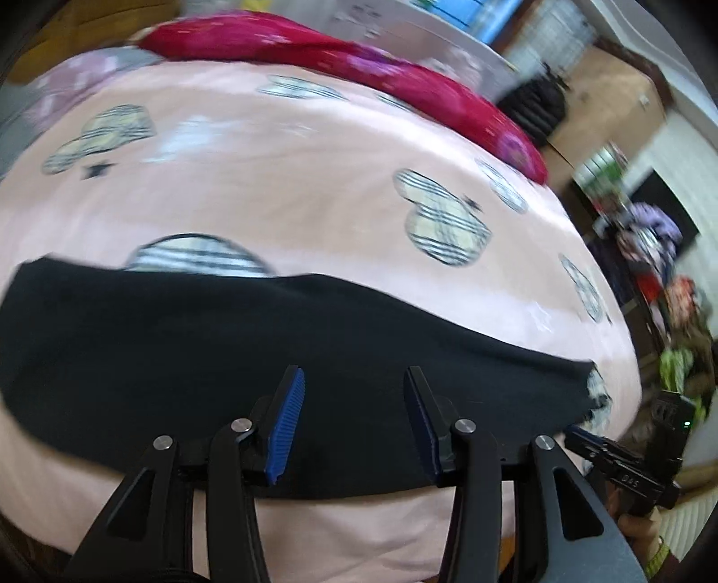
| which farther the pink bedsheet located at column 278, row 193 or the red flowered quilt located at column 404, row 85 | The red flowered quilt. |
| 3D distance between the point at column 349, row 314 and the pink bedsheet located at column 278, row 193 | 18cm. |
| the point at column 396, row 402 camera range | 21cm. |
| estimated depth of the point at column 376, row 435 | 20cm. |
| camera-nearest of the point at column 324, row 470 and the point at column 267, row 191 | The point at column 324, row 470. |
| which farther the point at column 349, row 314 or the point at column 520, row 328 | The point at column 520, row 328. |
